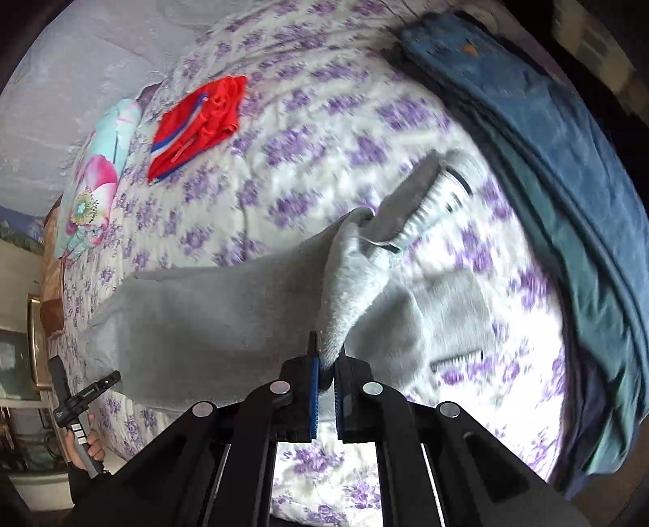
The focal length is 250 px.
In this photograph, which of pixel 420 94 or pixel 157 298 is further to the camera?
pixel 157 298

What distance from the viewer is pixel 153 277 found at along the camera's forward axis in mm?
326

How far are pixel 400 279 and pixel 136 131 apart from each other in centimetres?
80.7

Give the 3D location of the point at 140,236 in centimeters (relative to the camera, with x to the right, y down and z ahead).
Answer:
(-37.5, -8.0, 39.9)

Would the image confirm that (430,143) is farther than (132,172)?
No

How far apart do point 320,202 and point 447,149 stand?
169 millimetres

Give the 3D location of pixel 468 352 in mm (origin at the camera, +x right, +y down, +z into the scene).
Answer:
(133, 72, 199)

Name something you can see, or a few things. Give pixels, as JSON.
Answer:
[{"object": "floral pillow", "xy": [97, 178]}, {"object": "sewn label", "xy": [437, 198]}]

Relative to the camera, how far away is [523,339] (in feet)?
0.609

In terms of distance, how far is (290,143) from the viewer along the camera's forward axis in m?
0.314

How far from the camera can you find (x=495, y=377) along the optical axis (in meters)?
0.188

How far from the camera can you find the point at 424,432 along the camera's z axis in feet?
0.208

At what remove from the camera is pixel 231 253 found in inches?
12.07

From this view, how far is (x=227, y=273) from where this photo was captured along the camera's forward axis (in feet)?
0.923

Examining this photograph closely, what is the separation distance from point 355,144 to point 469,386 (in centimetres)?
30.4

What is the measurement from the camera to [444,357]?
201 mm

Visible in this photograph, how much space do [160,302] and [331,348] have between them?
0.319 metres

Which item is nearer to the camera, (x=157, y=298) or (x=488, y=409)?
(x=488, y=409)
